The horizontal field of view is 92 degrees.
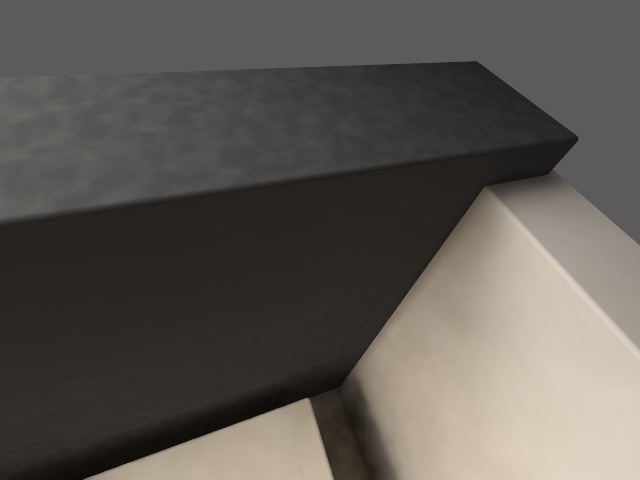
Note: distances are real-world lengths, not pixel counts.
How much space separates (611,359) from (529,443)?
1.080 ft

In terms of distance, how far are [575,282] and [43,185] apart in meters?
0.841

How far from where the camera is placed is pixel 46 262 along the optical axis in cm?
43.5

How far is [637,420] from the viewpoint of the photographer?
1.616ft

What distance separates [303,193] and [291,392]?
156.0 cm

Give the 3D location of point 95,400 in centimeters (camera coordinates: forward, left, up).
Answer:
(88.1, 64.1, -45.8)

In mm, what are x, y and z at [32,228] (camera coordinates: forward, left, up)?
(386, 359, 14)

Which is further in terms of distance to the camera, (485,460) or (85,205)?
(485,460)

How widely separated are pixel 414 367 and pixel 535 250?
0.697m

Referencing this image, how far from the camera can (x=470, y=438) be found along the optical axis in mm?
903

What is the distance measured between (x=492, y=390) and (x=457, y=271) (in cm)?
30.8

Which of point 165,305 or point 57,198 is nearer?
point 57,198

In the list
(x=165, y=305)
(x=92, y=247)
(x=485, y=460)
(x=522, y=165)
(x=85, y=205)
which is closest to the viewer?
(x=85, y=205)

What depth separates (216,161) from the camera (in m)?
0.477

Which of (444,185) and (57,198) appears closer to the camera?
(57,198)

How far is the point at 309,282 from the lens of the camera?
2.481ft

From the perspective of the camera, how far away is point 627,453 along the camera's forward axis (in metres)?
0.516

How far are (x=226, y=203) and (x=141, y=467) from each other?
1335 mm

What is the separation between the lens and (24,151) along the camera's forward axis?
442 millimetres

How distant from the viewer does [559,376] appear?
603mm

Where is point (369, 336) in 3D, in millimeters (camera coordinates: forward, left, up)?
(1356, -217, -424)

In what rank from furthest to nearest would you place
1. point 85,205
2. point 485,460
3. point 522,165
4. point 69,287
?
point 485,460 > point 522,165 > point 69,287 > point 85,205

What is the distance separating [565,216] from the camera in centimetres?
65.0
